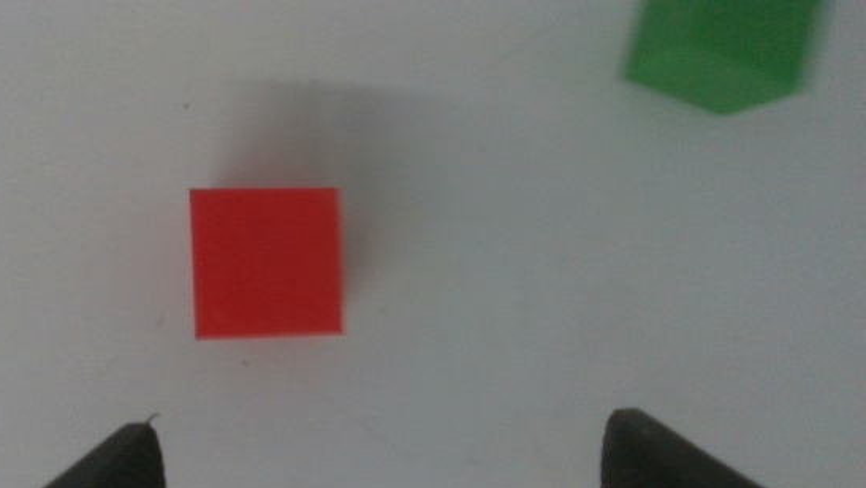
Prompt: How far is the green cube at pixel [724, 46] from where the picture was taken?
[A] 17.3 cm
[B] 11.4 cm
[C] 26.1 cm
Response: [C] 26.1 cm

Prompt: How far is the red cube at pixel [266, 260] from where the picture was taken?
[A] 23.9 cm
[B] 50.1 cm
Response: [A] 23.9 cm

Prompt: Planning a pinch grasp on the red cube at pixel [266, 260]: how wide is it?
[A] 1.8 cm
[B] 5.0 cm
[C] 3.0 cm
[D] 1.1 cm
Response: [B] 5.0 cm

